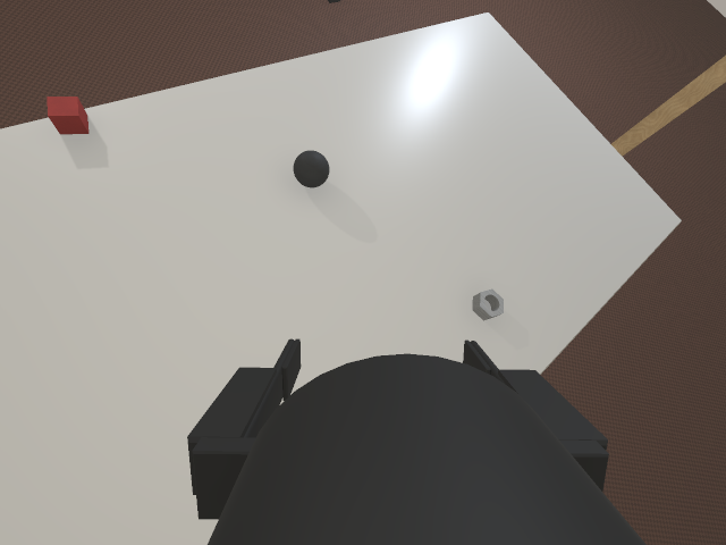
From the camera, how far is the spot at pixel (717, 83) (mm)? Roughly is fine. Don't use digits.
one thousand one hundred sixteen millimetres

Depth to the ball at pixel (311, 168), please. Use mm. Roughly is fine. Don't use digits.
three hundred ninety-nine millimetres

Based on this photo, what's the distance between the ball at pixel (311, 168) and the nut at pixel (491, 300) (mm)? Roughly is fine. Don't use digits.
two hundred seventy millimetres

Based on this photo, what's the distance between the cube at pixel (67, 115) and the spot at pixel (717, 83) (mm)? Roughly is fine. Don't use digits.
one thousand six hundred seventy-four millimetres

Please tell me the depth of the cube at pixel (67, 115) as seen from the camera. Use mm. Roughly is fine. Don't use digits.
three hundred fifty-six millimetres

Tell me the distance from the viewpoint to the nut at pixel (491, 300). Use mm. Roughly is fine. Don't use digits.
four hundred thirty-eight millimetres

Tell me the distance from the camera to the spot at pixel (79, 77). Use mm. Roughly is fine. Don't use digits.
one thousand one hundred five millimetres

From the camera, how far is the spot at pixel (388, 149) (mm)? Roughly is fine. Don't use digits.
four hundred ninety-five millimetres

